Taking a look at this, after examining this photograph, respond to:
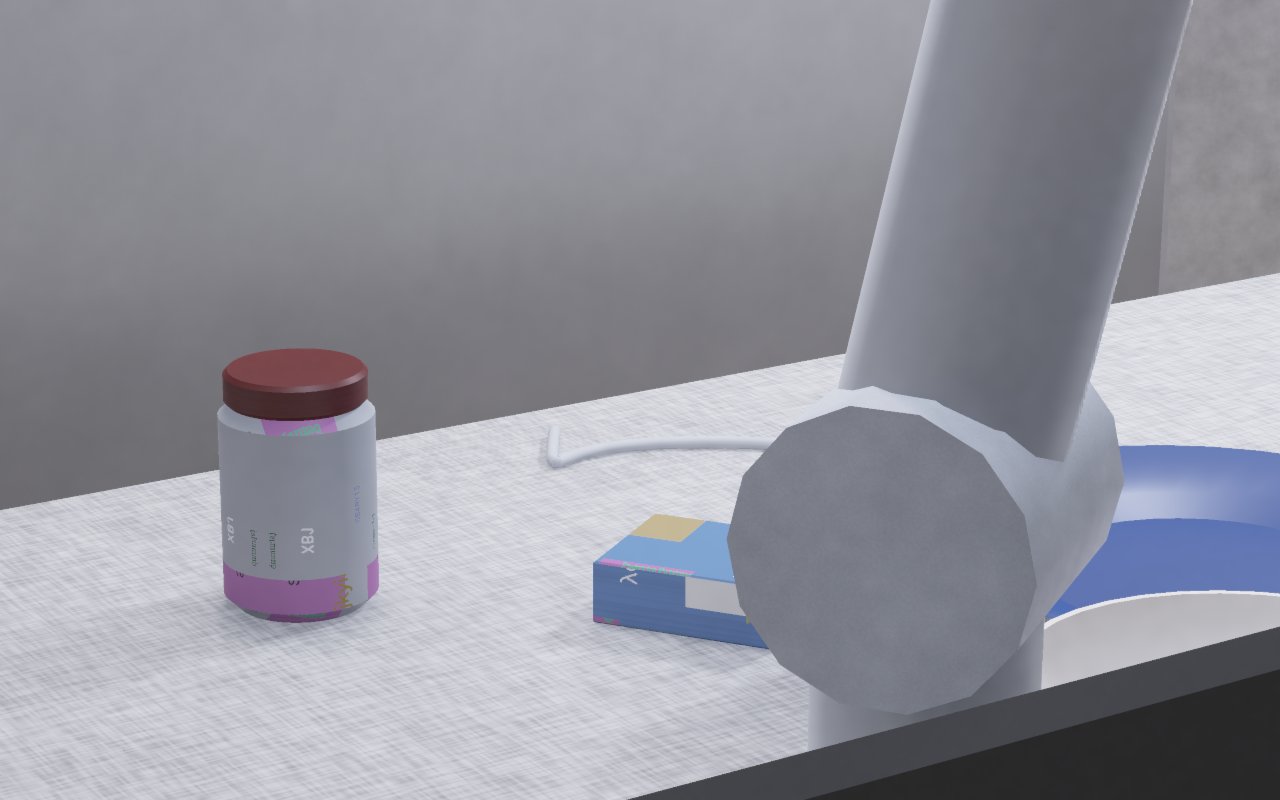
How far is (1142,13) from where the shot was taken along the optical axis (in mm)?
916

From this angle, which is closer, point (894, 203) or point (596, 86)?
point (894, 203)

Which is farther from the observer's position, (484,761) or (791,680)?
(791,680)

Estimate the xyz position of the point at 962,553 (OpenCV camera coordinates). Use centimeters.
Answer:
(9.7, 4.6, 95.2)

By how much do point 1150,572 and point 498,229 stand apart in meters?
0.552

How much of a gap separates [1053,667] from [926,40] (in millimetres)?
338

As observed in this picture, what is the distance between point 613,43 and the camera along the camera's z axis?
183.1 cm

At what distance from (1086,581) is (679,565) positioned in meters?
0.187

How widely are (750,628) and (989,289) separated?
1.310ft

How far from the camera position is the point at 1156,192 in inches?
82.52

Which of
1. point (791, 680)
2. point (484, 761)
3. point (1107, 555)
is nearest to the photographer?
point (484, 761)

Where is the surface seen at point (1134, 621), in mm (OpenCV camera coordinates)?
(194, 87, 1235)

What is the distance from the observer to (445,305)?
181.3cm

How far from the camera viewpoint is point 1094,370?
1.711 m

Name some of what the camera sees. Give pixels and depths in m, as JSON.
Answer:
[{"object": "jar", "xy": [298, 485], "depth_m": 1.320}]

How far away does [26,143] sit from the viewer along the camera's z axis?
1646 mm

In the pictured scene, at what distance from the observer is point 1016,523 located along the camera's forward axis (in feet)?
3.091

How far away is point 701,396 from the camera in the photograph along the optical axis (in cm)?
166.2
